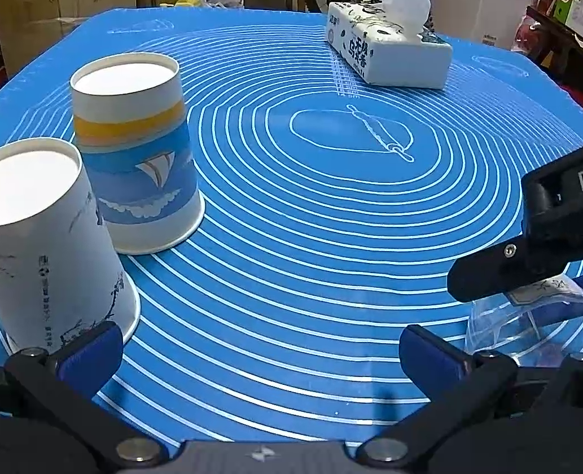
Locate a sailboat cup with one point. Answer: (x=137, y=162)
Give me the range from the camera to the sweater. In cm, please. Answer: sweater not visible
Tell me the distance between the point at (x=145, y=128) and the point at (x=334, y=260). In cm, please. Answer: 11.3
